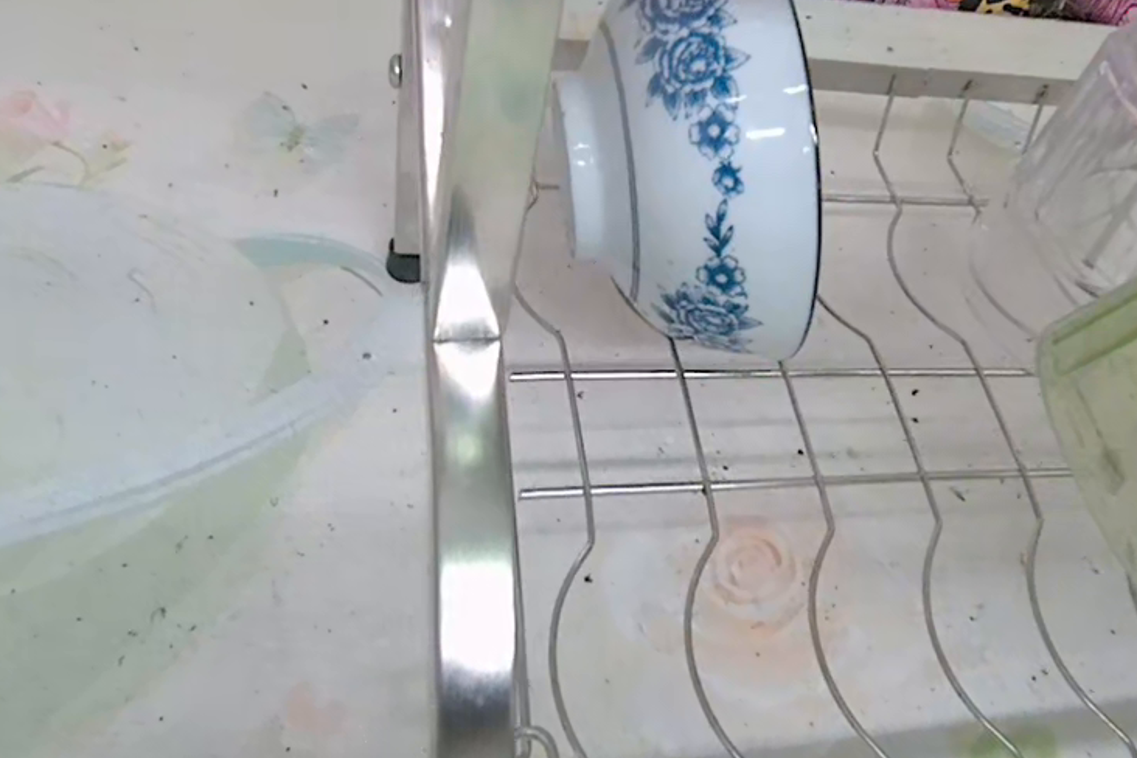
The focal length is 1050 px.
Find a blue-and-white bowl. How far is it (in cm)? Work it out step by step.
Position in the image: (693, 152)
Opposite edges: (567, 164), (816, 133)
Apparent size = sqrt((816 - 567)^2 + (164 - 133)^2) = 251 px
Real size ≈ 6.6 cm
Distance = focal length * real size / apparent size = 1050 * 6.6 / 251 = 27.6 cm
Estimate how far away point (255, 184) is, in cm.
39.1
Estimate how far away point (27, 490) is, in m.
0.294
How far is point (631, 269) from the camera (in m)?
0.280
